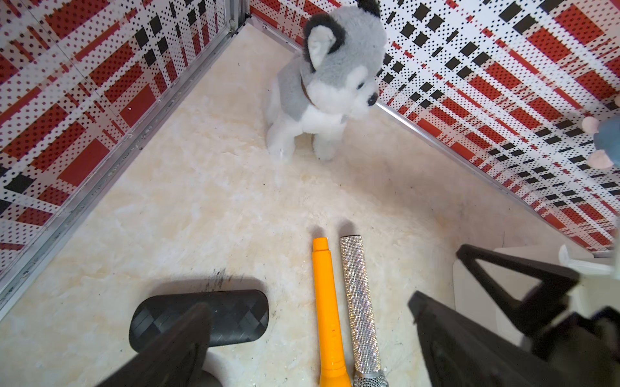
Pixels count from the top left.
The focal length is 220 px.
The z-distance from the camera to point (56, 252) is 27.2 cm.
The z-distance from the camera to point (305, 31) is 22.9 cm.
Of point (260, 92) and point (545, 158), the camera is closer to point (260, 92).
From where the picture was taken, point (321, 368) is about 31.4 cm away.
